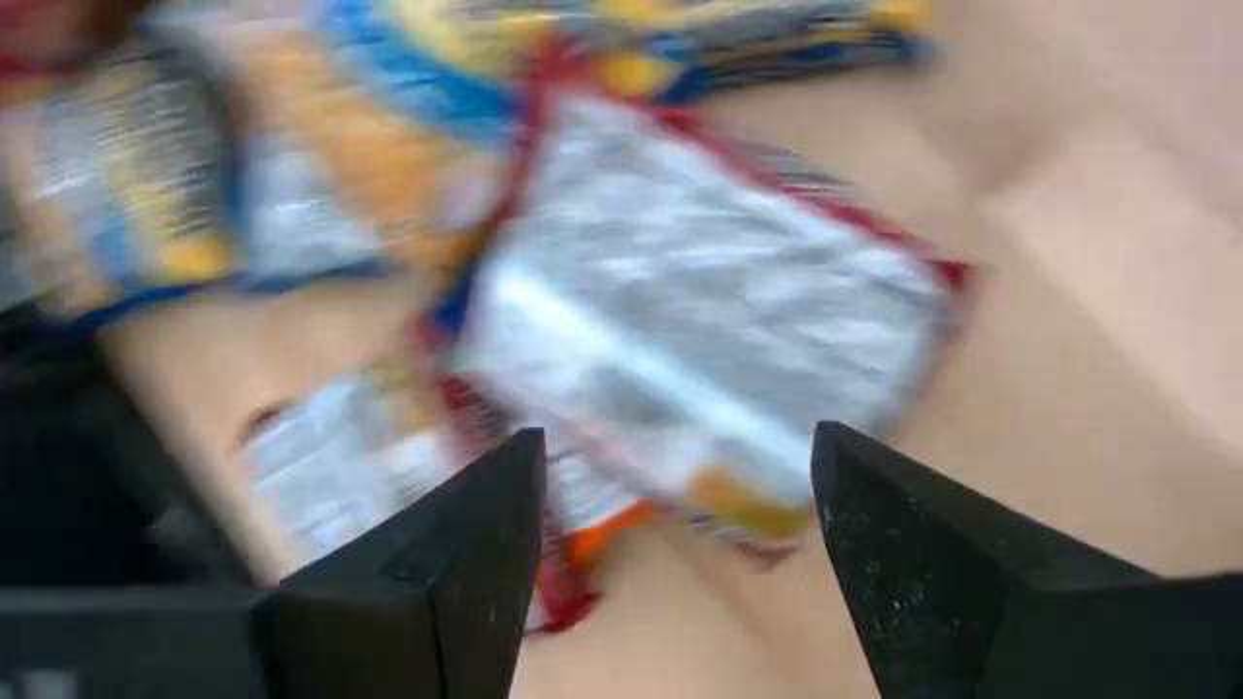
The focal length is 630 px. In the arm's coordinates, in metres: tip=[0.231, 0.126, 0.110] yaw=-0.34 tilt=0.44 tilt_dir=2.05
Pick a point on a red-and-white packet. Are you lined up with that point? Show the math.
Red-and-white packet: at (702, 350)
Where the gripper would land: (746, 394)
Error right in the picture: about -0.014 m
Error up in the picture: about 0.013 m
Picture right, in the arm's axes = (cos(yaw), sin(yaw)) = (cos(-0.34), sin(-0.34)) = (0.943, -0.333)
Picture up, in the arm's axes = (-sin(yaw), cos(yaw)) = (0.333, 0.943)
Move = error right * picture right + error up * picture up = -0.014 * (0.943, -0.333) + 0.013 * (0.333, 0.943) = (-0.009, 0.017) m
Goal = tip + move = (0.231, 0.126) + (-0.009, 0.017) = (0.222, 0.143) m
Length of the move = sqrt((-0.009)^2 + 0.017^2) = 0.019 m
Lined up (within 0.02 m)? 0.019 < 0.02, so yes
